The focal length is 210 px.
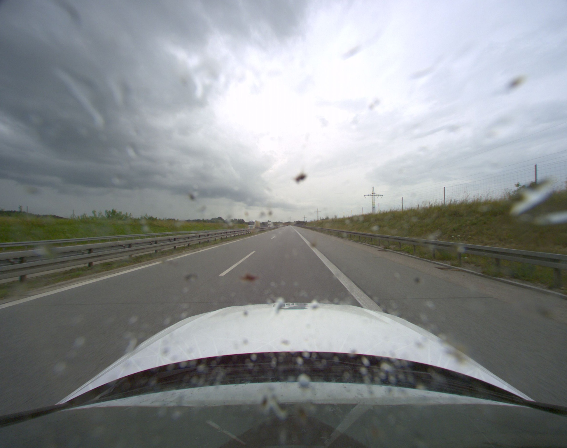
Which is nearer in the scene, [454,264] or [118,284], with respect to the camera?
[118,284]

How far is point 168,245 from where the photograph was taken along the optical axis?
12.7m

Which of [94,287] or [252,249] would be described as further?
[252,249]

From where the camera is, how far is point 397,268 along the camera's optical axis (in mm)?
6938

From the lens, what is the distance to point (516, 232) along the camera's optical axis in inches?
301

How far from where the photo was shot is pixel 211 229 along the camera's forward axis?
6640cm

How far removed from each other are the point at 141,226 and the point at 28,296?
36.5 metres

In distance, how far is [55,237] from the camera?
20417 mm

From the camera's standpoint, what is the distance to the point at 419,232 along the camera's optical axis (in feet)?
42.1

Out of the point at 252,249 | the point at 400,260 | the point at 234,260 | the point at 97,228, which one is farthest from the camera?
the point at 97,228

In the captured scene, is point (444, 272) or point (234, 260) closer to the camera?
point (444, 272)

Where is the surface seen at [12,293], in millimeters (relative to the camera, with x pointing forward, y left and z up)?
(5149, 6682, -1684)

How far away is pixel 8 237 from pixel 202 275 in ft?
74.5

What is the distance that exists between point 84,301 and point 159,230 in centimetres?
4011

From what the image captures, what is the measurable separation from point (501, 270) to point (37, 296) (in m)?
11.7

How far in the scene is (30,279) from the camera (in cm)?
659

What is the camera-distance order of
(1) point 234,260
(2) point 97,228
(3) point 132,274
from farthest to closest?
(2) point 97,228, (1) point 234,260, (3) point 132,274

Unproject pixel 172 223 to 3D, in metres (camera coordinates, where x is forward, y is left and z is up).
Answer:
(48.68, 26.44, -0.20)

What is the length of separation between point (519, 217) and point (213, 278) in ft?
37.9

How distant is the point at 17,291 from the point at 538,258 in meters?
12.6

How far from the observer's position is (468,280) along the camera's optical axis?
5604mm

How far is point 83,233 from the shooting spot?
77.7 feet

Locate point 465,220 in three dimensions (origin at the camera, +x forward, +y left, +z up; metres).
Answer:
(10.72, -9.00, 0.09)
